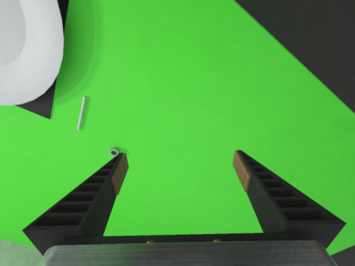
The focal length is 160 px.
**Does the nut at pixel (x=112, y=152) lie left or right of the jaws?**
left

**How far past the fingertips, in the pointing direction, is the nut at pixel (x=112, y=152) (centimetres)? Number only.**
13.1

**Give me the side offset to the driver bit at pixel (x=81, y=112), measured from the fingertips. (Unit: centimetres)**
16.2 to the left

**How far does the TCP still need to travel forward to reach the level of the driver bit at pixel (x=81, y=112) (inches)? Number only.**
5.1

